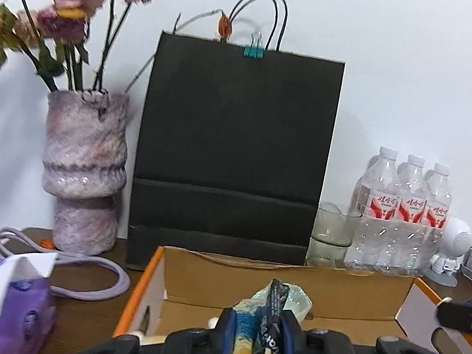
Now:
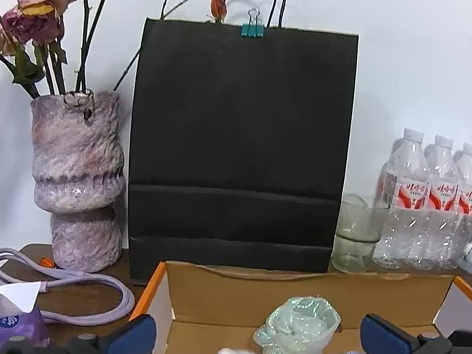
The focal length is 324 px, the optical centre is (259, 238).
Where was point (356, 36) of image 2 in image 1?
[342, 64]
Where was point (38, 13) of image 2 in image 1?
[72, 16]
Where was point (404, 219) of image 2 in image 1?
[374, 228]
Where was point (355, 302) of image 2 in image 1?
[325, 292]
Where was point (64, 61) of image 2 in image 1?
[85, 61]
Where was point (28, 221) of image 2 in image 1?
[28, 206]
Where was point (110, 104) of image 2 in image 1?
[122, 104]
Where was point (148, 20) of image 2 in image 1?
[163, 33]
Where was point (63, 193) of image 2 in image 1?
[72, 180]
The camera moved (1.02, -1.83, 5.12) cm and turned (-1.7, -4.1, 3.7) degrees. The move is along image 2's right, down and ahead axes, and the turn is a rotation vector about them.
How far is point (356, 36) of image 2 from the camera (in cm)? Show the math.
Match in image 1: (342, 64)
Lens distortion: too large to triangulate
Depth by eye ≈ 29.5 cm
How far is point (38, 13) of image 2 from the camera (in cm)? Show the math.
Match in image 1: (72, 16)
Lens distortion: too large to triangulate
Depth by eye ≈ 18.6 cm
